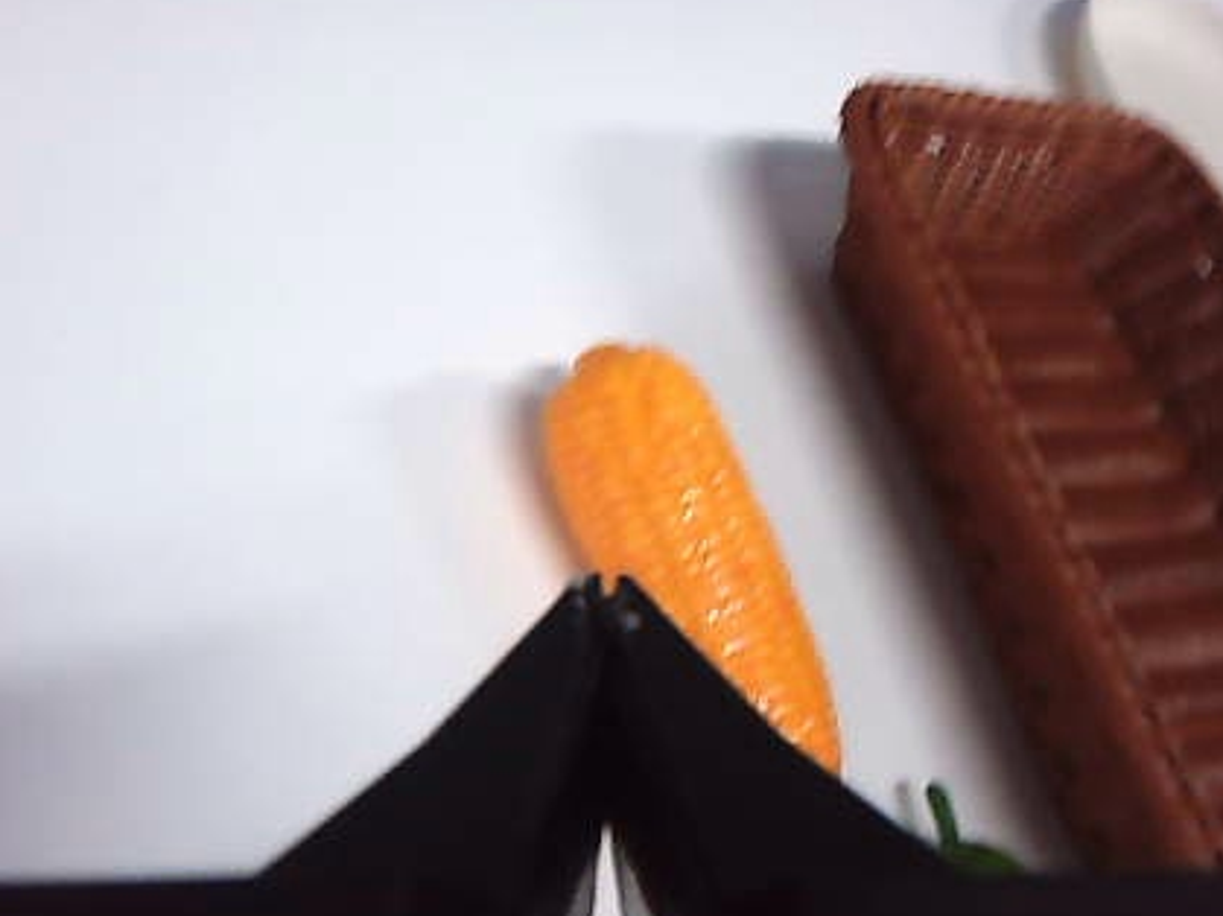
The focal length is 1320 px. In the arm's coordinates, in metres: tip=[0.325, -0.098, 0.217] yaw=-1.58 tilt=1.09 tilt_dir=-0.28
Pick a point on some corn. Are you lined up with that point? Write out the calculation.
Corn: at (690, 538)
Where the gripper would land, going straight down: below the image
Error right in the image ≈ 0.095 m
Error up in the image ≈ 0.114 m
Image right, in the arm's axes = (cos(yaw), sin(yaw)) = (cos(-1.58), sin(-1.58)) = (-0.009, -1.000)
Image up, in the arm's axes = (-sin(yaw), cos(yaw)) = (1.000, -0.009)
Move = error right × image right + error up × image up = 0.095 × (-0.009, -1.000) + 0.114 × (1.000, -0.009) = (0.113, -0.096) m
New position = tip + move = (0.325, -0.098) + (0.113, -0.096) = (0.438, -0.194) m
Distance to move = √(0.113² + (-0.096)²) = 0.148 m
Lined up (within 0.02 m)? 0.148 ≥ 0.02, so no
